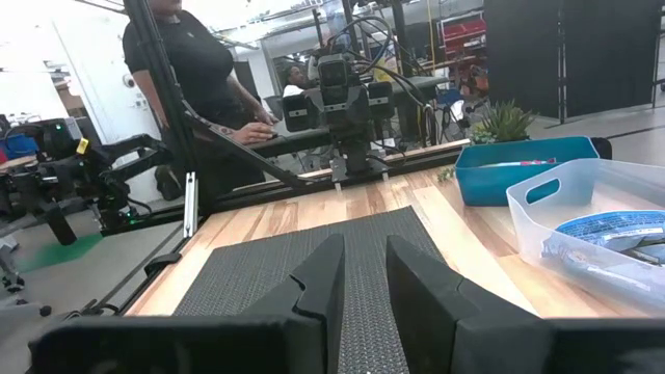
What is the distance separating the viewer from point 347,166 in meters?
0.754

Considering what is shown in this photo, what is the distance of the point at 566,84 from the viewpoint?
3.457m

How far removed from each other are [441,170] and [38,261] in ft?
13.642

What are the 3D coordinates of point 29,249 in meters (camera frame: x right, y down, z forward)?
(-3.406, 0.672, 3.745)

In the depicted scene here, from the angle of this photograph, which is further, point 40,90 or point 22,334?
point 40,90

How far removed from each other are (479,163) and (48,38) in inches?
185.10

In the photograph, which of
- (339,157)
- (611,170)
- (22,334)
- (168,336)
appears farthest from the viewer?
(22,334)

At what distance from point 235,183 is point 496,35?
4.111 meters

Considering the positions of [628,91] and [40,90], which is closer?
[628,91]

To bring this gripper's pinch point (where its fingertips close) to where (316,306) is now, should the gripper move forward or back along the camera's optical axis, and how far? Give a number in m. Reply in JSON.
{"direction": "back", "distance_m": 0.048}

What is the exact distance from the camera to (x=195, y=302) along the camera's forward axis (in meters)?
0.448

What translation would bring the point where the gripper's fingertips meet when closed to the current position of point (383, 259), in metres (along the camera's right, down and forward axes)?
(0.055, 0.074, 0.340)

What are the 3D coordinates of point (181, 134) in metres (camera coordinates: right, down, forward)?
(-0.328, -0.118, 0.723)

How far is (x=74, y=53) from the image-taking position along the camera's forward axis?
137.93 inches

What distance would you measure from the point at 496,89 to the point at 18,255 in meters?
5.763

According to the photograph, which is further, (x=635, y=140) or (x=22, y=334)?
(x=635, y=140)

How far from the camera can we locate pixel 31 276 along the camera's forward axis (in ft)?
9.791

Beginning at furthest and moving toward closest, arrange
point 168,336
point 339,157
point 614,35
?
1. point 614,35
2. point 339,157
3. point 168,336

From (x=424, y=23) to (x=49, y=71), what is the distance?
14.353ft

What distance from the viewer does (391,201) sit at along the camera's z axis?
2.061ft

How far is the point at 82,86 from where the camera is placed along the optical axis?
3555 mm

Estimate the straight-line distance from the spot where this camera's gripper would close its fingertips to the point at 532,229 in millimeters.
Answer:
317

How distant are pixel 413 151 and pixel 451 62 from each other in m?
3.862

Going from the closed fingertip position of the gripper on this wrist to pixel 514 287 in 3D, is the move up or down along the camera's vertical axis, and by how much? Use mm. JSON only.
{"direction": "down", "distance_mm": 82}

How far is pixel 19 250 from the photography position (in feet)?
12.407

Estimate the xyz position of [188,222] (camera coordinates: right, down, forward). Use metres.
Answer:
(-0.306, 0.069, 0.708)

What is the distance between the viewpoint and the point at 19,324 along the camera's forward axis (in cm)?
223.2
